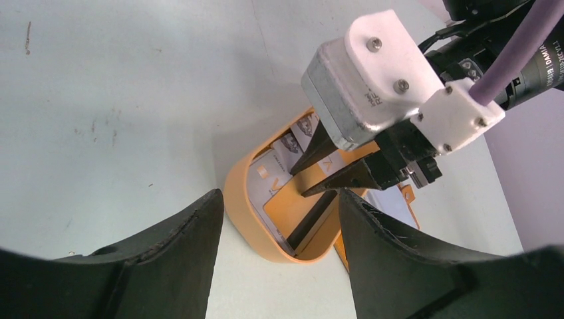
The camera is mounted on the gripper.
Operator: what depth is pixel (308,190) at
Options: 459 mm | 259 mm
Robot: 259 mm
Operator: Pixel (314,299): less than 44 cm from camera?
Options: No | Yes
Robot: Yes
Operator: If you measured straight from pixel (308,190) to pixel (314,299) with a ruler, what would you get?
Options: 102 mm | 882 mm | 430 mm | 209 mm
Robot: 102 mm
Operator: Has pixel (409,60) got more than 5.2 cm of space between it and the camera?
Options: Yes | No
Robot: Yes
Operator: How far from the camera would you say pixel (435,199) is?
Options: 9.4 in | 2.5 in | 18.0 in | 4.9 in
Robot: 18.0 in
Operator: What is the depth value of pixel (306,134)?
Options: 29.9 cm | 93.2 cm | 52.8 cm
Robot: 29.9 cm
